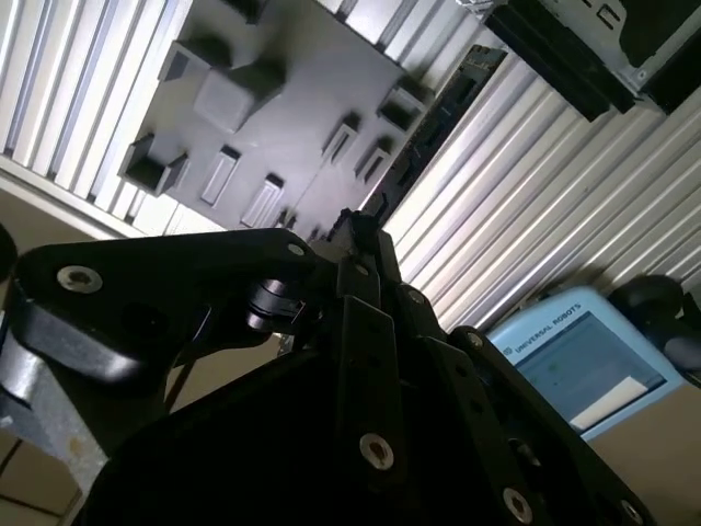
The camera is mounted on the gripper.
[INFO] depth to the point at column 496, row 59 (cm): 14.4
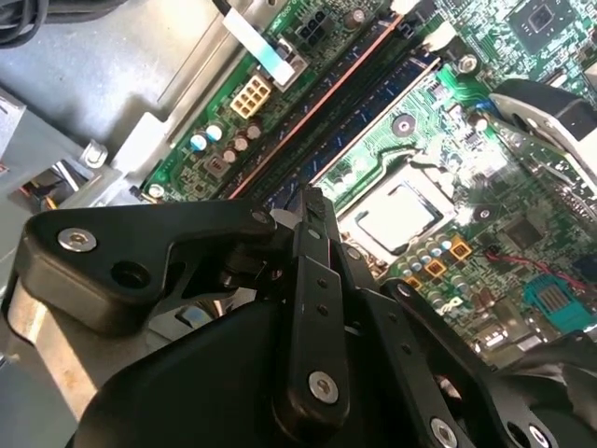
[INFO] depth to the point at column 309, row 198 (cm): 14.5
